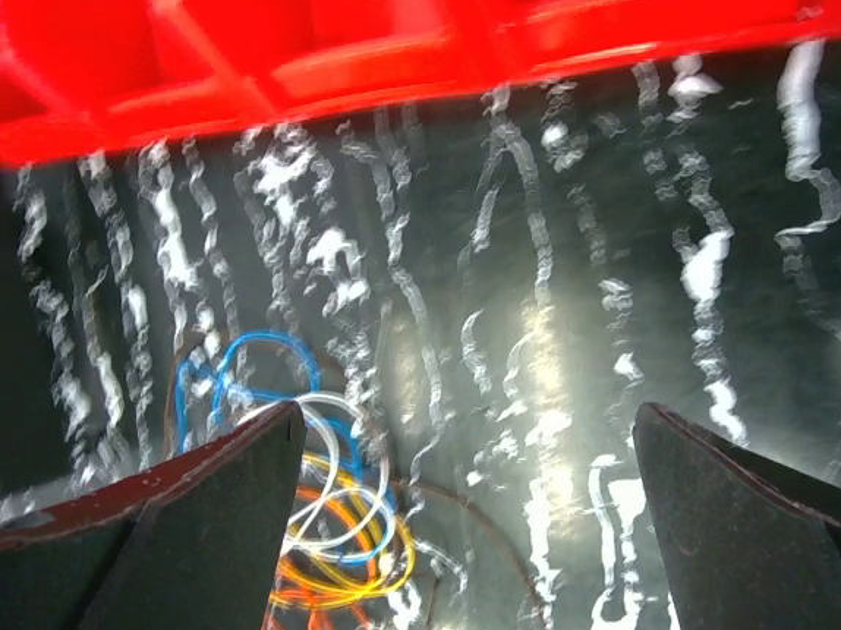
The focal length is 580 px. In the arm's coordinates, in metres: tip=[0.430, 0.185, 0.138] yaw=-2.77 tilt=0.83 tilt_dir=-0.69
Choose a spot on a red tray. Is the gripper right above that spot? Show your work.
Red tray: at (109, 63)
Spot straight below the gripper: (600, 341)
Gap right in the image ~ -0.266 m
Gap up in the image ~ 0.144 m
Image right, in the arm's axes = (cos(yaw), sin(yaw)) = (cos(-2.77), sin(-2.77)) = (-0.932, -0.363)
Image up, in the arm's axes = (-sin(yaw), cos(yaw)) = (0.363, -0.932)
Move = gap right * image right + gap up * image up = -0.266 * (-0.932, -0.363) + 0.144 * (0.363, -0.932) = (0.300, -0.038) m
New position = tip + move = (0.430, 0.185) + (0.300, -0.038) = (0.730, 0.147) m
Distance to move = sqrt(0.300**2 + (-0.038)**2) = 0.302 m
Lined up (within 0.02 m)? 0.302 >= 0.02, so no
